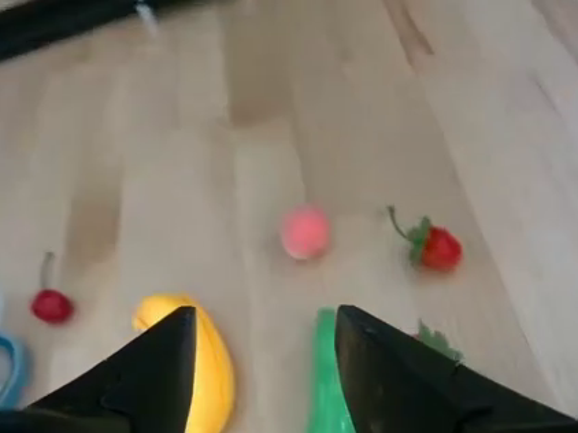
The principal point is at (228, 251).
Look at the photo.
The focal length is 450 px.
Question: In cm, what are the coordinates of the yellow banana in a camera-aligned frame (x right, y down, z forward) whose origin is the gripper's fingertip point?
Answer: [-2.1, 5.0, 12.2]

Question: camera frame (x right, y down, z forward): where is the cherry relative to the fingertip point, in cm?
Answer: [-13.0, 1.9, 19.0]

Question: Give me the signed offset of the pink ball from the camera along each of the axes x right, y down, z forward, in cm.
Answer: [4.5, -1.0, 26.5]

